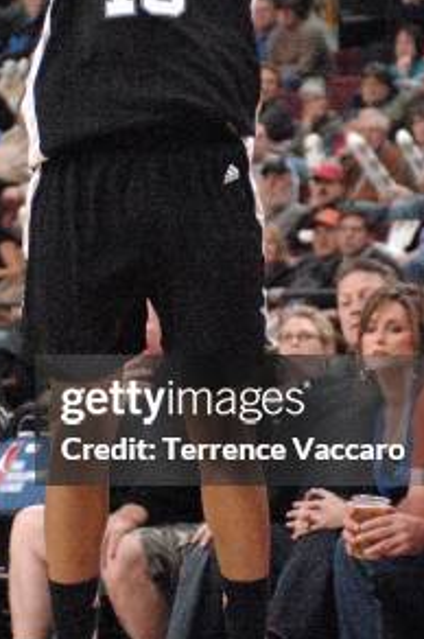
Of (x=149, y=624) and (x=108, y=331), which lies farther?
(x=149, y=624)

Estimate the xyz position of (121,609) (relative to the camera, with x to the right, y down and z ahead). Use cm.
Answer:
(-30, 95, 739)

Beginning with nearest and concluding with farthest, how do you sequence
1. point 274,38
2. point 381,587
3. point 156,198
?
point 156,198
point 381,587
point 274,38

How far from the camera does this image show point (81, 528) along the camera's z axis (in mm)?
4752

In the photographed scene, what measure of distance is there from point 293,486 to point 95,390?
271 centimetres

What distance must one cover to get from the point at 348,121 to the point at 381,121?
3.55 feet

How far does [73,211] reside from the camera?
182 inches

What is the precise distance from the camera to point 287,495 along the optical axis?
7371 millimetres

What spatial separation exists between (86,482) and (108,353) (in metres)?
0.28

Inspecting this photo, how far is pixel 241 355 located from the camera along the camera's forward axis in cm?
464

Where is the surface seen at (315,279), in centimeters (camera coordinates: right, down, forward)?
(50, -19, 1067)

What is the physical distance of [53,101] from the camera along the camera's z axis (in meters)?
4.65

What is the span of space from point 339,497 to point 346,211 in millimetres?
4648

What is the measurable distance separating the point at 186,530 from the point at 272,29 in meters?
7.88

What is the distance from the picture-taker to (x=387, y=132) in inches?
490

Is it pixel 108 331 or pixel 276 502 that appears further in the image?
pixel 276 502

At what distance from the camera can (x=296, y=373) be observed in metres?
7.24

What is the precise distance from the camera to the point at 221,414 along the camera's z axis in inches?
184

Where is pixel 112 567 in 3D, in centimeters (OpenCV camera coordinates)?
(-33, 82, 740)

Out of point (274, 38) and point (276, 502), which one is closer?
point (276, 502)

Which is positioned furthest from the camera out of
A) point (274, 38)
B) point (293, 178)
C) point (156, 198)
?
point (274, 38)

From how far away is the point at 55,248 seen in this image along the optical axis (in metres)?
4.64

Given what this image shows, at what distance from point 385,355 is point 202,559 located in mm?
903
